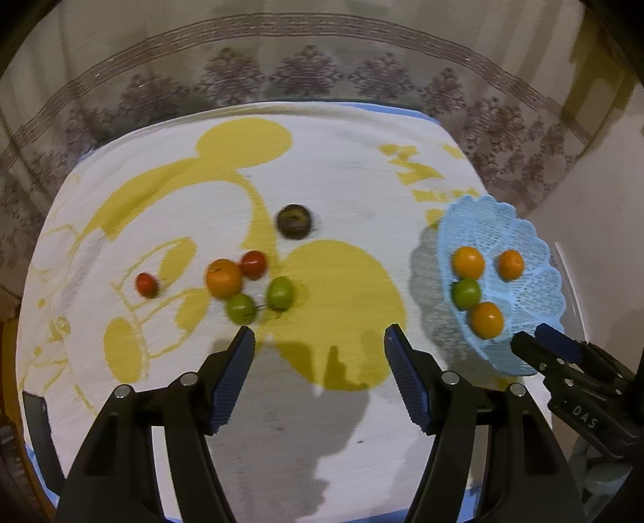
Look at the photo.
Input: Please tell me the depth of the light blue lattice basket located at (527, 250) as seen from the camera. Give it in cm. Answer in JSON.
Output: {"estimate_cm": 24.8}
Input: Not the length, the width: how wide is the dark fruit located at (293, 221) in cm? Answer in JSON.
Output: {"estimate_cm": 3.9}
Input: Please tell me the depth of the dark fruit located at (293, 221) as seen from the camera. Give it in cm. Answer in JSON.
Output: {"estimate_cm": 25.1}
